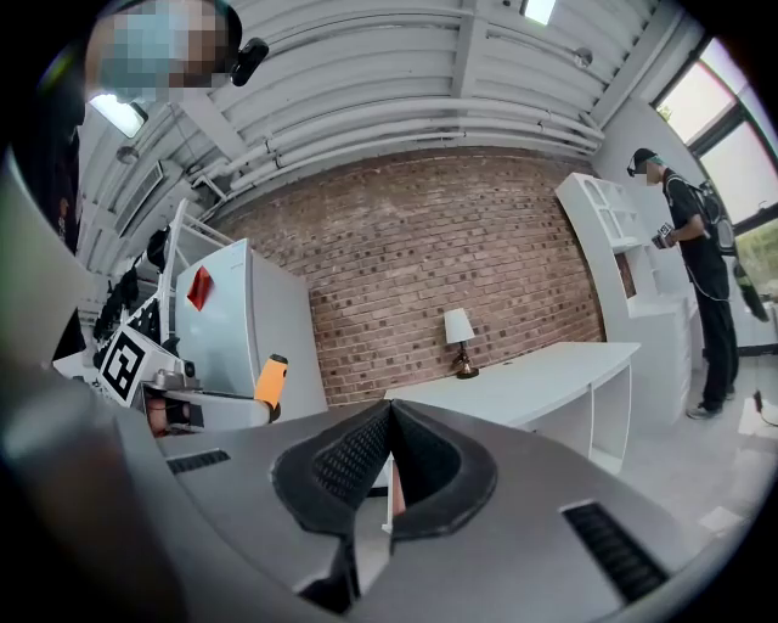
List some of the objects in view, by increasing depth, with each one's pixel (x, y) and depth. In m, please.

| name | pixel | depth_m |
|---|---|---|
| white refrigerator | [254, 310] | 0.620 |
| white table lamp | [458, 329] | 0.966 |

